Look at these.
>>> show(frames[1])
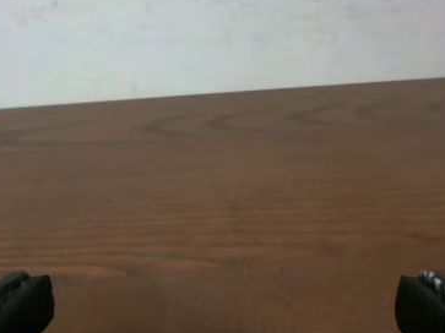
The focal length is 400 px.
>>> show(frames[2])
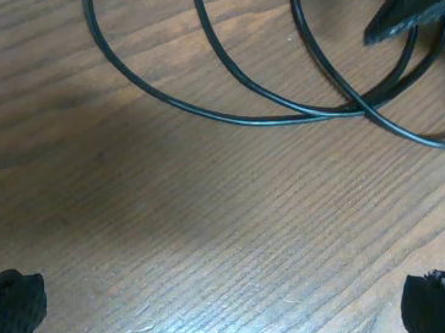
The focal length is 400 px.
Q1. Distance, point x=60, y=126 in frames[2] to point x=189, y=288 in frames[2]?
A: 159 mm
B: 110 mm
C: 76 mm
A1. B

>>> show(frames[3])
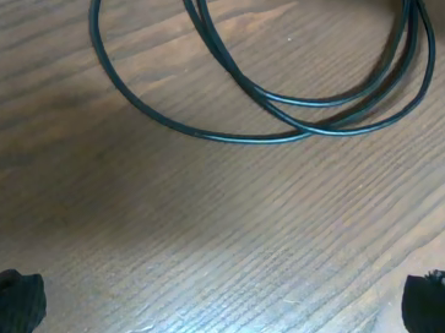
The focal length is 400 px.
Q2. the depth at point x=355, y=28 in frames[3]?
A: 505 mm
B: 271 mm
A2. B

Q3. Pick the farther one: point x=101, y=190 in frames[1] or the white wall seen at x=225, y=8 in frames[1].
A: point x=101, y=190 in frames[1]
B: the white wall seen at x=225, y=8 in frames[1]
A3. B

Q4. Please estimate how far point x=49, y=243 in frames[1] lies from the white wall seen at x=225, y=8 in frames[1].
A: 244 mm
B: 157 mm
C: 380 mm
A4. C

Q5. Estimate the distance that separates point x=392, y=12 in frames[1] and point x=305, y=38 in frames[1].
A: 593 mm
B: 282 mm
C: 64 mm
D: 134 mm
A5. D

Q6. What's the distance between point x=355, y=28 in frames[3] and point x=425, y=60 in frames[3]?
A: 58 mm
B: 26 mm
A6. A

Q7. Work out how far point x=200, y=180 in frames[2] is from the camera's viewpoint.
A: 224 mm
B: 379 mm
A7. A

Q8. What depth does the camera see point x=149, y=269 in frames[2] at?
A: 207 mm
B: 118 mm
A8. A

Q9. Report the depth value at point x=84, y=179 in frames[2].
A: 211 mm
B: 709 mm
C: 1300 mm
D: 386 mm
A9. A

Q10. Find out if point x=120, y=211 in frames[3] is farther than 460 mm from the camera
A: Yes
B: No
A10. B

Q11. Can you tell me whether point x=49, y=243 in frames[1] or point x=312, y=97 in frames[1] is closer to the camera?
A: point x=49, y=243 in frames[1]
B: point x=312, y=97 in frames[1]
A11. A

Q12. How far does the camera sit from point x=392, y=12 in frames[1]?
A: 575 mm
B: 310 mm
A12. A

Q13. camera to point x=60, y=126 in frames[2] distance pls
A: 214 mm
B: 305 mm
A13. A

